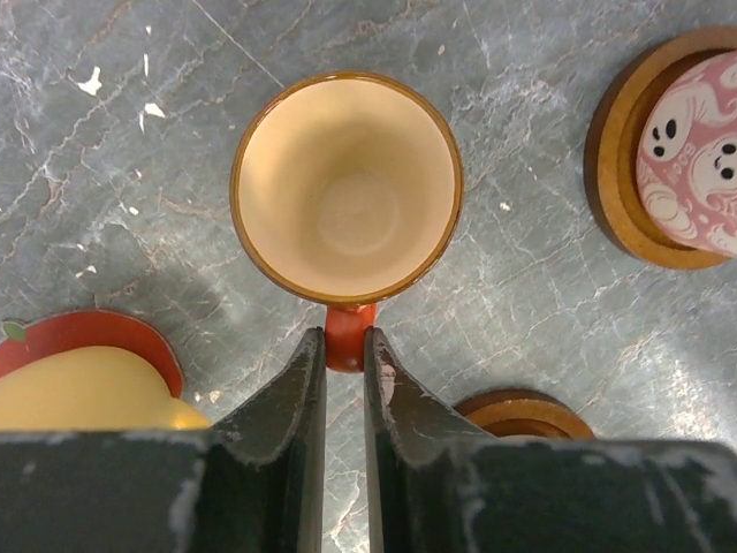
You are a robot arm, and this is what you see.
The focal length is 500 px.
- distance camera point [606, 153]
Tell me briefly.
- Depth: 0.224 m.
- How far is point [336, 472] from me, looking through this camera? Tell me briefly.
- 0.252 m.
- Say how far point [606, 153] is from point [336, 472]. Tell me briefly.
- Estimated: 0.199 m.
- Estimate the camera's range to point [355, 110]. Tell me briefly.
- Approximately 0.134 m.
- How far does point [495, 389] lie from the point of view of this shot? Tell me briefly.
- It's about 0.256 m away.
